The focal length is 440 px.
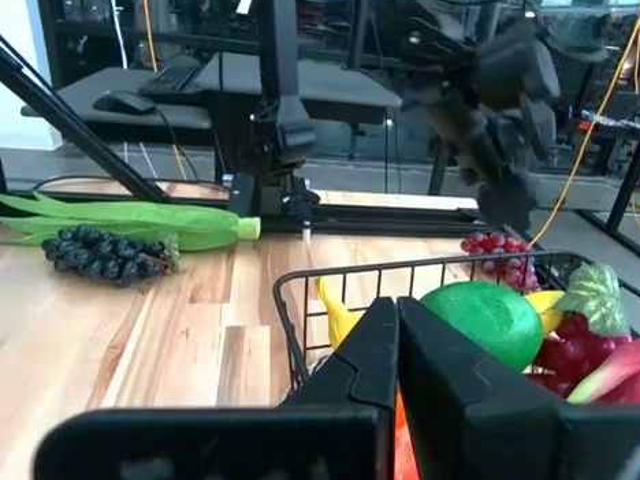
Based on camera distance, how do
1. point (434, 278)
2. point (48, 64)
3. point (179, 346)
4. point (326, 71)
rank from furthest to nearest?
point (48, 64) > point (326, 71) > point (434, 278) > point (179, 346)

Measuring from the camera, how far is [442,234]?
0.680m

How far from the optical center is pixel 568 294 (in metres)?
0.304

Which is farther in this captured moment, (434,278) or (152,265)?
(434,278)

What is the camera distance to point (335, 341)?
30.9 cm

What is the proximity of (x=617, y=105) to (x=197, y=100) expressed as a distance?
229.3 cm

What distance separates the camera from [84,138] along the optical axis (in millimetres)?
578

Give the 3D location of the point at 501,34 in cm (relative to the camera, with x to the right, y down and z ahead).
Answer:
(18.9, -21.5, 44.4)

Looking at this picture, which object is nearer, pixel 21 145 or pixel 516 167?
pixel 516 167

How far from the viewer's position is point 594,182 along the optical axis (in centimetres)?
344.4

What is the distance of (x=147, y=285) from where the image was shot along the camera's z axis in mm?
506

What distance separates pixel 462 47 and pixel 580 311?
0.967 feet

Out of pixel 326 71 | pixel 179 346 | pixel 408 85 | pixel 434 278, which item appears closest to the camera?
pixel 179 346

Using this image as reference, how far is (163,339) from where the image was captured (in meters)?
0.431

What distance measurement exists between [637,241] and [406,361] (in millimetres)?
3409

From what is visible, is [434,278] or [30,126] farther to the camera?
[30,126]

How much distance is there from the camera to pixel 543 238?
8.792 feet

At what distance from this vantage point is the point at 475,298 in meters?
0.258

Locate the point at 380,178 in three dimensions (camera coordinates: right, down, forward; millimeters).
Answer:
(470, -470, 3352)

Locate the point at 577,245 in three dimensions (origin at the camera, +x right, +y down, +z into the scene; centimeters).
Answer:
(161.0, 3.4, 262.6)

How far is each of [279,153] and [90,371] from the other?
0.337m

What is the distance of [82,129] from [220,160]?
1.296 ft

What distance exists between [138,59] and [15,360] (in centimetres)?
331.3
